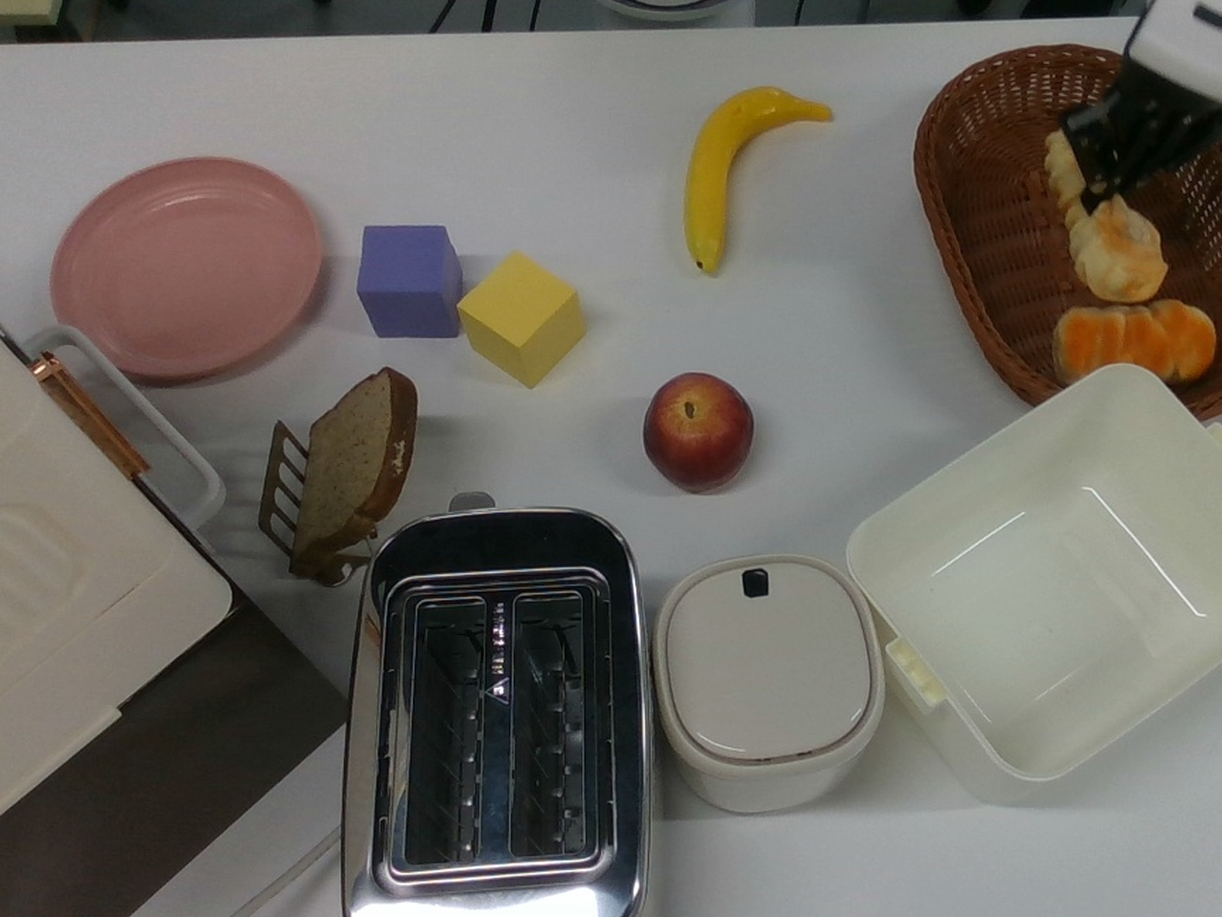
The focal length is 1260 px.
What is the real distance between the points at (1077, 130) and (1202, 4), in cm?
12.9
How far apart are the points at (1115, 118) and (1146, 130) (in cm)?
2.3
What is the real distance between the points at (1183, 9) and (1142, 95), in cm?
10.1
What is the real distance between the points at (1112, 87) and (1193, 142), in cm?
8.8
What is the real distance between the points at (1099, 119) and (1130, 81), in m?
0.033
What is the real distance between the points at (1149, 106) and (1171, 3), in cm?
11.4
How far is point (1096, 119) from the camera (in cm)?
81.9
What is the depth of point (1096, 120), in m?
0.819
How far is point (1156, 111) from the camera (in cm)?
81.6
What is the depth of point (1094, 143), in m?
0.828
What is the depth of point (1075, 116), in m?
0.822
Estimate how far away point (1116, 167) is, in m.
0.859
